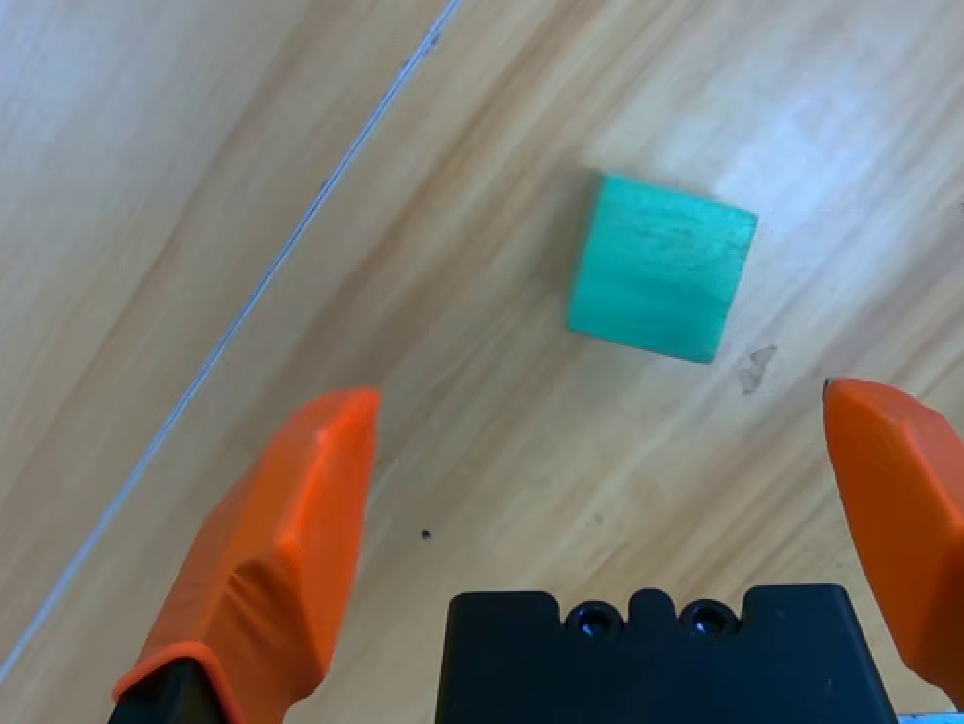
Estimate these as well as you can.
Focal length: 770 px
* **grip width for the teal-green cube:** 3.9 cm
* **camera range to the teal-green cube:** 19.3 cm
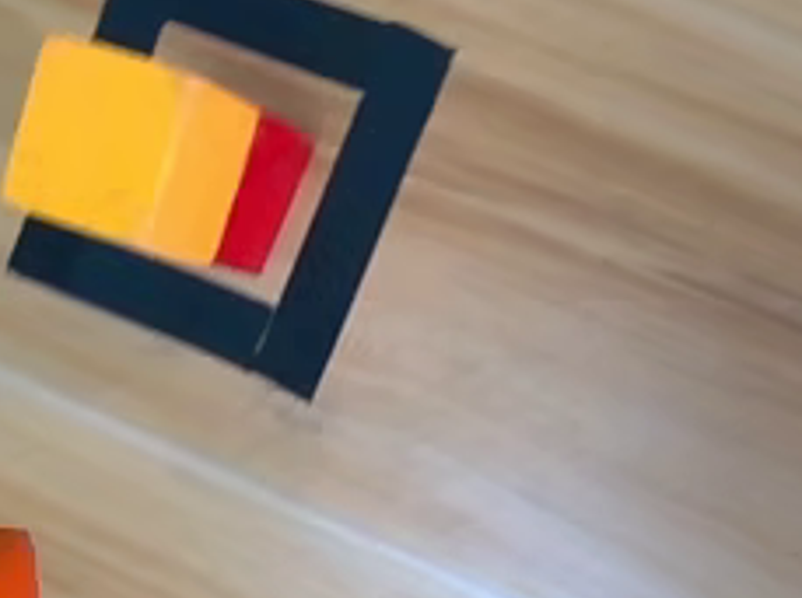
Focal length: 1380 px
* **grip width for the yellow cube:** 5.2 cm
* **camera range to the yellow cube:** 30.5 cm
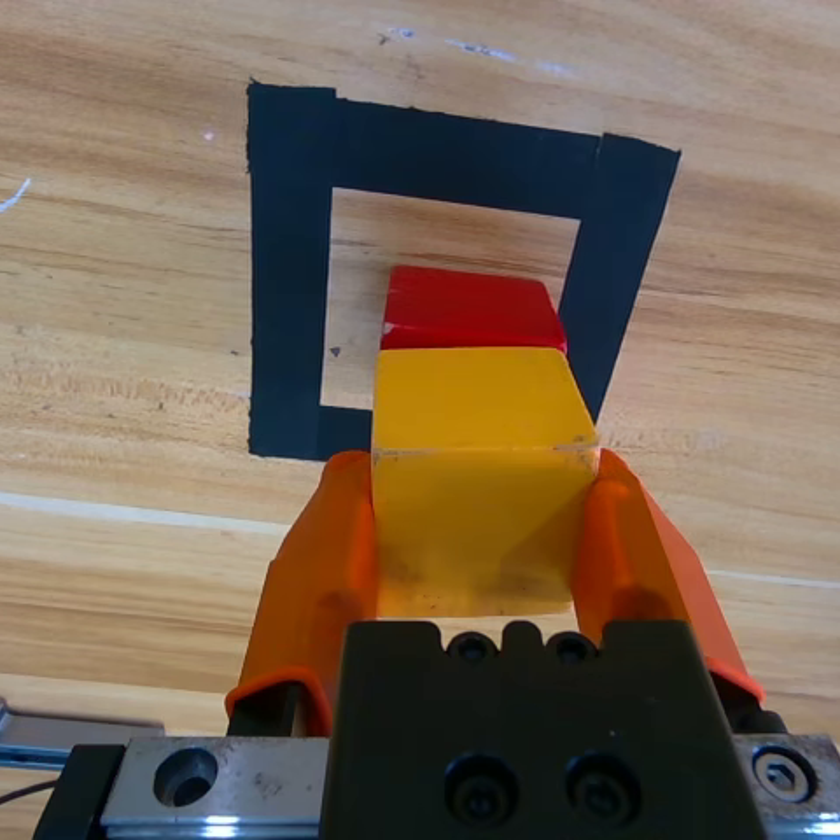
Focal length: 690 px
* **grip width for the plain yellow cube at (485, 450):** 3.9 cm
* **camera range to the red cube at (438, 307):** 15.6 cm
